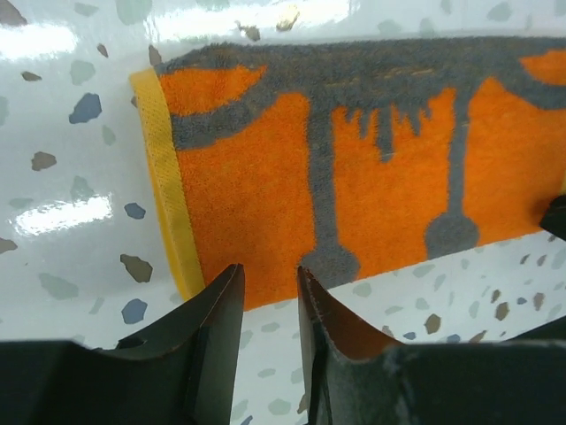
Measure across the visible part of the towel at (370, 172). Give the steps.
Physical size ~ 12.7 cm
Endpoints: (344, 43), (391, 269)
Size in pixels = sqrt((391 - 344)**2 + (269 - 43)**2) = 231 px
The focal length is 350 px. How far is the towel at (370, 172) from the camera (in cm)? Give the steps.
Depth = focal length * physical size / size in pixels = 350 * 12.7 / 231 = 19.2 cm
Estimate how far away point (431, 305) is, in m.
0.254
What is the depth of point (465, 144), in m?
0.193
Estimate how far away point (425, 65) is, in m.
0.168
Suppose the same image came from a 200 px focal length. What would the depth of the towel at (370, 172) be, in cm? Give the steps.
Depth = focal length * physical size / size in pixels = 200 * 12.7 / 231 = 11.0 cm
